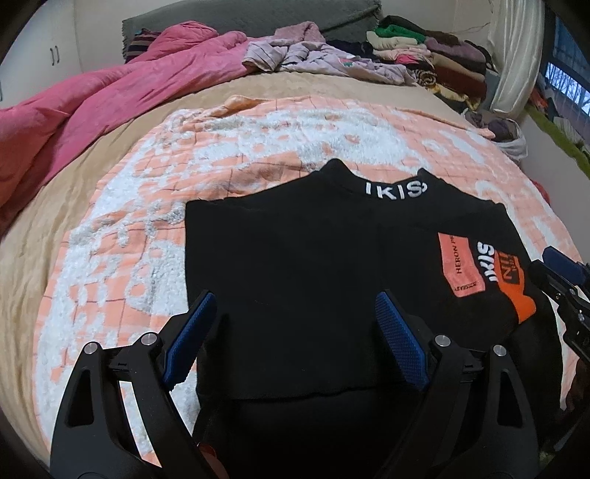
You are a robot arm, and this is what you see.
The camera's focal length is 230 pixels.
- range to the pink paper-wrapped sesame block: Not found.
- camera proximity the spot at pixel x=134, y=297 vs the spot at pixel x=149, y=337: The spot at pixel x=149, y=337.
- depth offset the collar near x=393, y=191 relative to the spot at pixel x=365, y=362: 114 mm.
